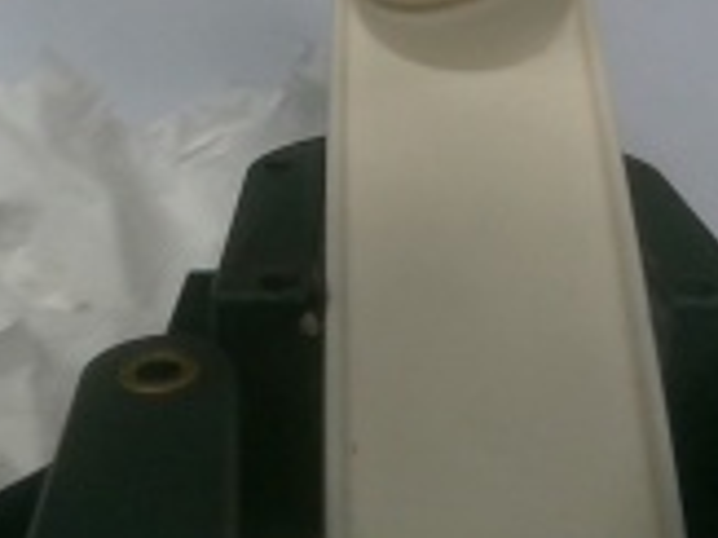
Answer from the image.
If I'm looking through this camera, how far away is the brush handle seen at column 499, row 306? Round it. 8 centimeters
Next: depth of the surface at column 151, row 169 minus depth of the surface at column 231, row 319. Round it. 14 centimeters
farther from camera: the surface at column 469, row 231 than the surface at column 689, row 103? No
